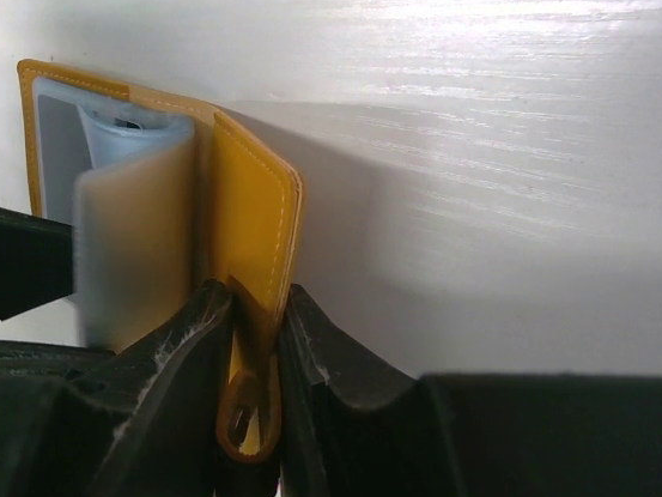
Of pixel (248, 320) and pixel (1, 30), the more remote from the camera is pixel (1, 30).
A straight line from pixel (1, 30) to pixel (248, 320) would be 17.5 cm long.
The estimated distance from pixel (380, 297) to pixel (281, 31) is 7.8 cm.
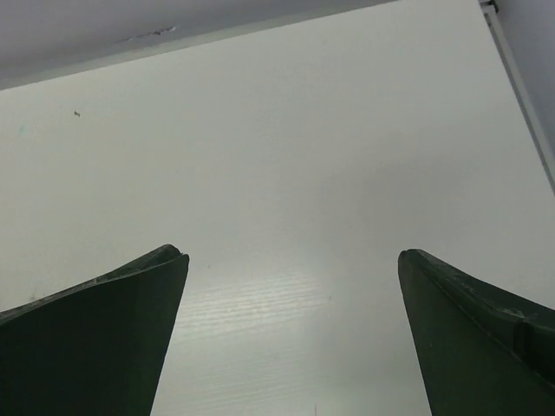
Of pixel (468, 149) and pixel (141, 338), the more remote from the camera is pixel (468, 149).
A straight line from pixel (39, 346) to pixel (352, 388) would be 37.1 cm long.
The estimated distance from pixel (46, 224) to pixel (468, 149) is 53.7 cm.
